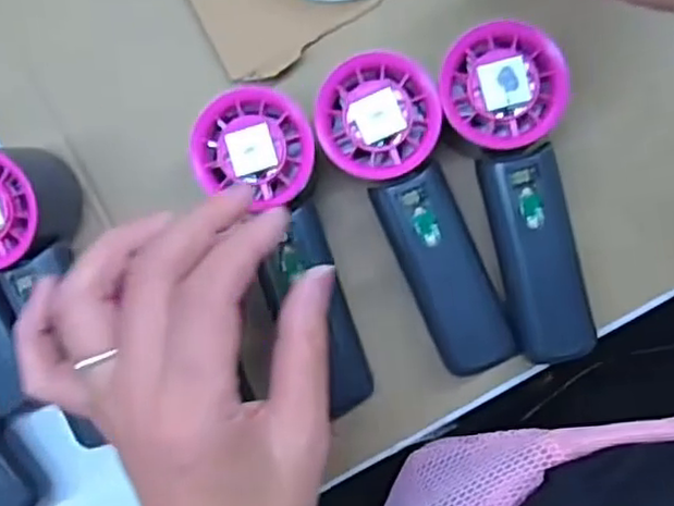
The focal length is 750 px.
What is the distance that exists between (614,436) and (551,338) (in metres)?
0.069

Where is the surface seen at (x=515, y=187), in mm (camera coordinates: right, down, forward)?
(83, -30, 345)

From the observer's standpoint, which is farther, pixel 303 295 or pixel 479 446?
pixel 479 446

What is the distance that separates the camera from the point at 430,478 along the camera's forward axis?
0.418 metres

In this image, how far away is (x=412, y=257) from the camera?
358 mm

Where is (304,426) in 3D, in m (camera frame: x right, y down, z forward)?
(-0.012, 0.065, 0.281)

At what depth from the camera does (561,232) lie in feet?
1.150

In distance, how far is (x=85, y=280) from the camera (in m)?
0.274

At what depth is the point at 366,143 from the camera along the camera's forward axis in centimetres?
34.1

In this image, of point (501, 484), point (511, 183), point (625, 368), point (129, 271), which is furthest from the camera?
point (625, 368)

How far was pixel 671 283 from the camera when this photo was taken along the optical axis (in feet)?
1.222

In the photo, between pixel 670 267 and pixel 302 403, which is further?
pixel 670 267

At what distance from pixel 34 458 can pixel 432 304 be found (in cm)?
22.8

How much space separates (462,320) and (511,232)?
48 mm

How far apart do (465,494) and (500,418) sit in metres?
0.088

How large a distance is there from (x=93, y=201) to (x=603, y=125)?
270 millimetres

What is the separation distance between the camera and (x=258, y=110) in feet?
1.147

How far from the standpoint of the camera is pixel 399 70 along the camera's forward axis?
0.341m

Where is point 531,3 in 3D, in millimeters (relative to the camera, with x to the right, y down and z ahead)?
(98, -126, 376)

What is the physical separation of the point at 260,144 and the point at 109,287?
0.353ft

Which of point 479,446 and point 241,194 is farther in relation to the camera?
point 479,446

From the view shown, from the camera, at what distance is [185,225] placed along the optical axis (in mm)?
285

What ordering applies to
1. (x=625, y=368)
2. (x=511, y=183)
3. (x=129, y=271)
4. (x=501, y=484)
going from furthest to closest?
1. (x=625, y=368)
2. (x=501, y=484)
3. (x=511, y=183)
4. (x=129, y=271)
